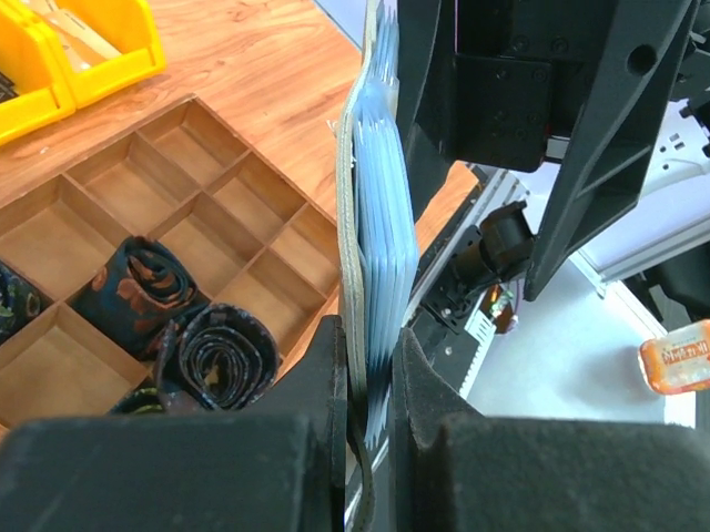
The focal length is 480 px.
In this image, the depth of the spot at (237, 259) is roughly 0.51 m.
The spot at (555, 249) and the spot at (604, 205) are 0.04 m apart.
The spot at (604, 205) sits 0.18 m from the camera.
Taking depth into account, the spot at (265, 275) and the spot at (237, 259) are 0.03 m apart.
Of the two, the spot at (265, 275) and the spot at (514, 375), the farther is the spot at (514, 375).
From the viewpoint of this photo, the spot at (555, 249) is 0.16 m away.
